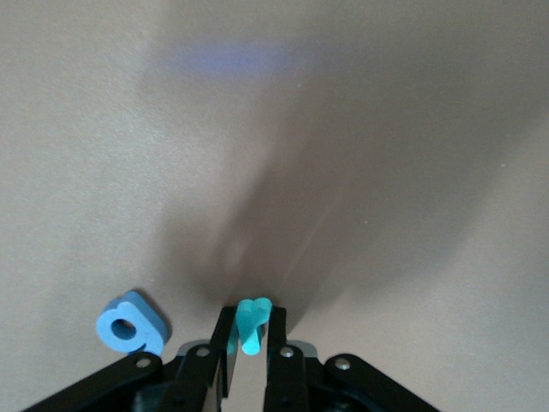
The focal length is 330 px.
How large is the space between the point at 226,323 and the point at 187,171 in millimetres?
66

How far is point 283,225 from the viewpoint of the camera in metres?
0.146

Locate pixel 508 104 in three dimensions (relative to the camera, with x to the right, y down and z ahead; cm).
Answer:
(9.7, -4.3, 13.7)

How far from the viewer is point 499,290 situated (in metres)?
0.165

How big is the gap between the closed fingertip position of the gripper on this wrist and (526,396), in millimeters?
163

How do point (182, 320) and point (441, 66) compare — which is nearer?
point (441, 66)

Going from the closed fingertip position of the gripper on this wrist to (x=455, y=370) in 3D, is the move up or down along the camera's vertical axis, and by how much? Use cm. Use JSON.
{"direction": "down", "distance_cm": 2.9}

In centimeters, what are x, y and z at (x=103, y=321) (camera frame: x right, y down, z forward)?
(-7.7, 5.1, 14.6)

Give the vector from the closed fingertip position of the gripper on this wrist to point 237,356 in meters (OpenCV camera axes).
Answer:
(-0.009, 0.015, 0.002)

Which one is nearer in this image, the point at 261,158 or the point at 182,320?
the point at 261,158

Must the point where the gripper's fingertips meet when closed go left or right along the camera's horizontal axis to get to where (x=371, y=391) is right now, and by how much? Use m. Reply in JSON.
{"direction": "right", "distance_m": 0.038}

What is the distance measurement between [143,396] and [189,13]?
131 millimetres

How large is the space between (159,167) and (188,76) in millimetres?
37

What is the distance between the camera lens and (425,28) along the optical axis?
0.126 meters

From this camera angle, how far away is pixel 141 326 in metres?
0.148

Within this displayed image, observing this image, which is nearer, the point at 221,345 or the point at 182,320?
the point at 221,345

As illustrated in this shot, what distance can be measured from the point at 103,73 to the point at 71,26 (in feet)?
0.059

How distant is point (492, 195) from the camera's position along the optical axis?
0.149 metres

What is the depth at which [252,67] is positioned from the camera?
126 millimetres

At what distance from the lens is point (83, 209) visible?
0.138m

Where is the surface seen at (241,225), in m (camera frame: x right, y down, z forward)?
(-0.015, 0.008, 0.145)

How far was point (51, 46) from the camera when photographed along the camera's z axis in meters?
0.119

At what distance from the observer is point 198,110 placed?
0.423ft

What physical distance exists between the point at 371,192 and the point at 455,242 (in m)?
0.050

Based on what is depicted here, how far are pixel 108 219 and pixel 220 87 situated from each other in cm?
7.2
